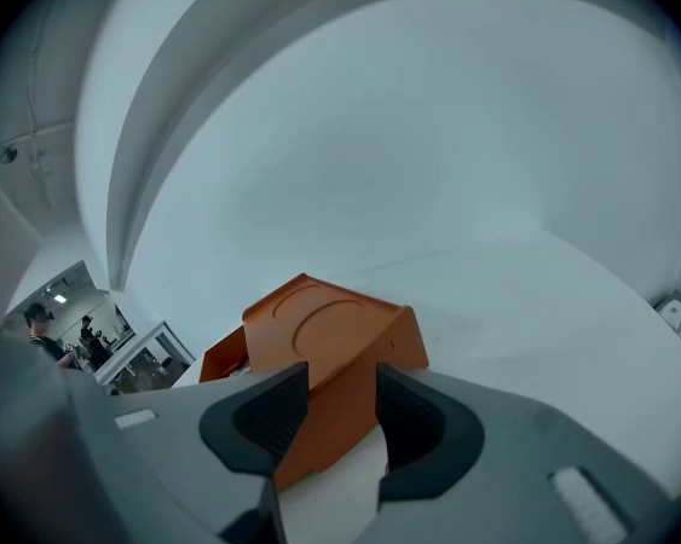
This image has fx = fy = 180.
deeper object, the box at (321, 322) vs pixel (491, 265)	pixel (491, 265)
